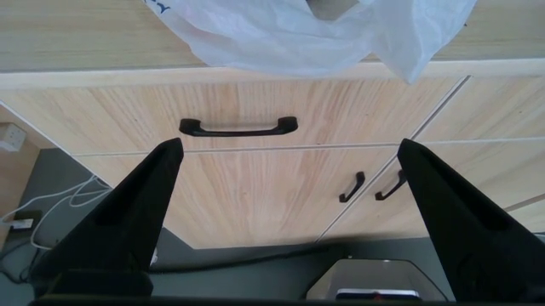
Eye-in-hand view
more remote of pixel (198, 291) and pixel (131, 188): Pixel (198, 291)
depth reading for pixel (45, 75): 9.0 inches
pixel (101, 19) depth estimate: 10.0 inches
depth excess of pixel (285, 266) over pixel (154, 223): 35.6 inches
